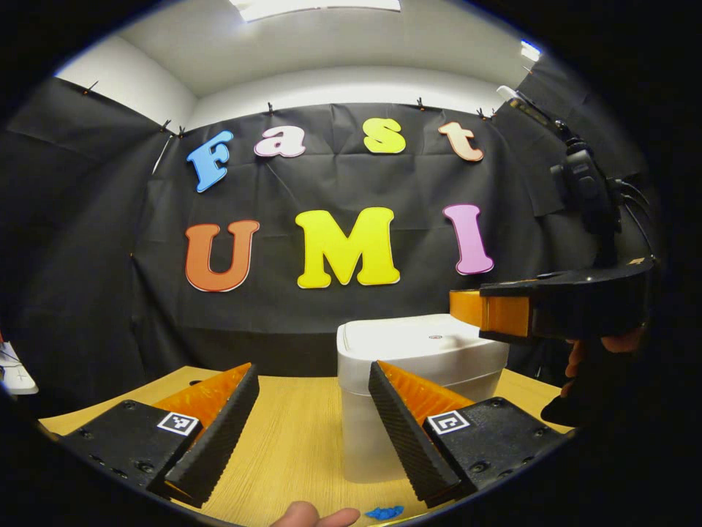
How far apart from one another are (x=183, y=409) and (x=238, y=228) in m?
0.805

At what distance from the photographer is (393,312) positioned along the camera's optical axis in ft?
2.623

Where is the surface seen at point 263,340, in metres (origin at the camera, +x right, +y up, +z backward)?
(-0.270, -0.277, -0.662)

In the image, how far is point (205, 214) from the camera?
767mm

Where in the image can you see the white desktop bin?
(420,366)

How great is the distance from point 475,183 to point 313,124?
771mm

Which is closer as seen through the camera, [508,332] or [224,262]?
[508,332]

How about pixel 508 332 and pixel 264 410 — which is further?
pixel 264 410

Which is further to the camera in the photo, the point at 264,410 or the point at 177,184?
the point at 177,184

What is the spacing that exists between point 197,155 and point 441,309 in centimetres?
127.9

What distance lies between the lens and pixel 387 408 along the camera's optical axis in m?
0.105

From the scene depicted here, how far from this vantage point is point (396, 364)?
17.6cm

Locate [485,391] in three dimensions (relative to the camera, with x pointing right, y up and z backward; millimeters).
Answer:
(149, -149, -182)

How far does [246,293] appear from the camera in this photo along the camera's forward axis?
0.704 m

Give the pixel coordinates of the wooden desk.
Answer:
(285,446)

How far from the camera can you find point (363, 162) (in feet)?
2.900

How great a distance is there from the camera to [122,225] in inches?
21.57

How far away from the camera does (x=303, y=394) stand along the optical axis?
528 mm

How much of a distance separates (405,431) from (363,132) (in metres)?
1.124
